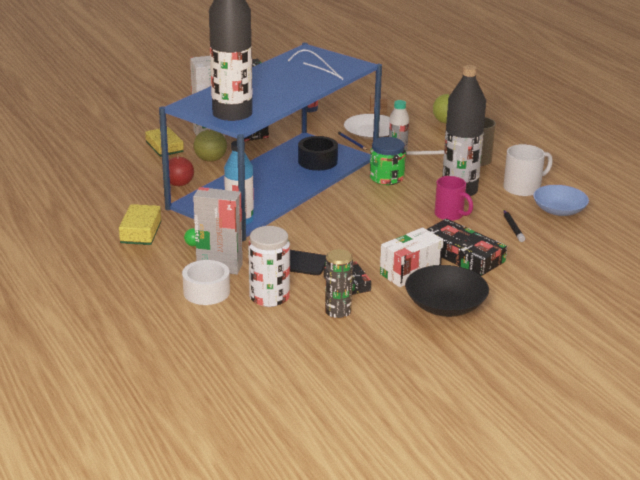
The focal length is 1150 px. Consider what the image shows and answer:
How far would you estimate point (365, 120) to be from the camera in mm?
3069

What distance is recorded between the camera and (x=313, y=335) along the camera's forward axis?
2222 mm

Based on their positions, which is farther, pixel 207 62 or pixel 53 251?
pixel 207 62

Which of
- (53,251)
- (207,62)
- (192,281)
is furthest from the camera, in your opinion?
(207,62)

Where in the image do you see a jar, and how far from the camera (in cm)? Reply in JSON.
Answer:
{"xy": [269, 266], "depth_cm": 225.0}

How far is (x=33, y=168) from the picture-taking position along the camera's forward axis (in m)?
2.82

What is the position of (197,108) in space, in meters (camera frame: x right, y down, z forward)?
(-0.270, -0.290, 2.525)

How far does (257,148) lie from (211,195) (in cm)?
61.8

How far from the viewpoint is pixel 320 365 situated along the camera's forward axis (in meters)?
2.14

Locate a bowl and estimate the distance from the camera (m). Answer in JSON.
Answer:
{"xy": [560, 200], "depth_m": 2.704}

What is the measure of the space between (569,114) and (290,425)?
1528 mm

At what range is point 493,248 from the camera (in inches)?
95.91

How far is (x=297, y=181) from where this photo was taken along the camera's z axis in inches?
108.61

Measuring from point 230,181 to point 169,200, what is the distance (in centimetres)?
19.3

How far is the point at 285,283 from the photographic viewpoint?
7.512 feet

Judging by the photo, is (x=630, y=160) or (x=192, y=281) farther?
(x=630, y=160)

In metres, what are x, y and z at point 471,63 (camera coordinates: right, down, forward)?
(0.458, -0.534, 3.465)

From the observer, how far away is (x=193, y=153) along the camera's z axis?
2906 millimetres

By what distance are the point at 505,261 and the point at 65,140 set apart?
3.954ft
